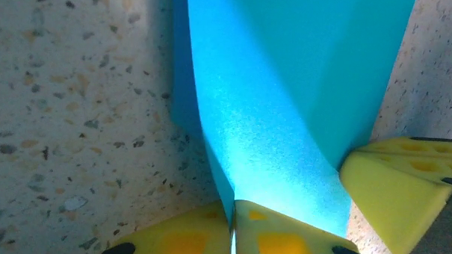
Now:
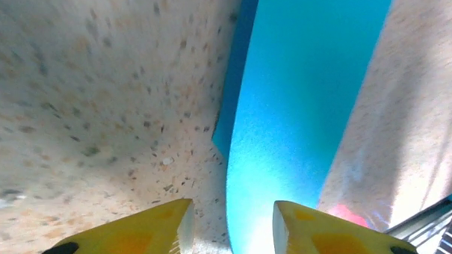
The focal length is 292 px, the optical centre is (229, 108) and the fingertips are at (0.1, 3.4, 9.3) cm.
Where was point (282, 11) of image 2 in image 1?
out of view
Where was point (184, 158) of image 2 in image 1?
[108, 195]
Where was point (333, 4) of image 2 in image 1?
out of view
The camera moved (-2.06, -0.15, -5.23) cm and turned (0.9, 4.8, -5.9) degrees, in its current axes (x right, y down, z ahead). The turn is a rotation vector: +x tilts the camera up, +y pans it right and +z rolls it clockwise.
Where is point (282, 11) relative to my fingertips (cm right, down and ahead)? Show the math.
Same point in image 1: out of view, so can't triangulate
Depth ≈ 11.7 cm
Right of the camera = (x - centre x) · depth / focal length = (282 - 229) · 11.7 / 292 = 2.1 cm
Down from the camera = (y - centre y) · depth / focal length = (11 - 108) · 11.7 / 292 = -3.9 cm
From the fingertips = (right, down, depth) - fingertips = (2.1, -3.9, 11.7) - (0.1, 3.4, 9.3) = (2.0, -7.3, 2.4) cm
Between the fingers? no
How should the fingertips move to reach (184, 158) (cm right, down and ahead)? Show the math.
Same point in image 1: (108, 195)
Lens distortion: small
Without the rotation = (108, 195) rotated by (-0.9, -4.8, 5.9) degrees = (69, 189)
Disparity in x = 69 - 184 = -115 px
Pixels from centre = 69 - 229 = -160 px
Depth = (focal length · move right - pixels from centre · move ahead) / disparity = (292 · (-2.06) - (-160) · (-5.23)) / (-115) = (-601.52 - 836.8) / (-115) = -1438.32 / (-115) = 12.5 cm
Right of the camera = (x - centre x) · depth / focal length = (184 - 229) · 12.5 / 292 = -1.9 cm
Down from the camera = (y - centre y) · depth / focal length = (158 - 108) · 12.5 / 292 = 2.1 cm
From the fingertips = (right, down, depth) - fingertips = (-1.9, 2.1, 12.5) - (0.1, 3.4, 9.3) = (-2.0, -1.3, 3.2) cm
Between the fingers? no
